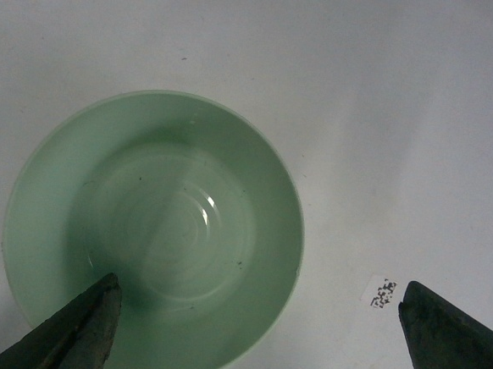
Relative to the end effector, the small pale mint-green bowl at (158, 229) falls on the left.
The remaining forward travel before the fingers are even with the small pale mint-green bowl at (158, 229) is seven centimetres.
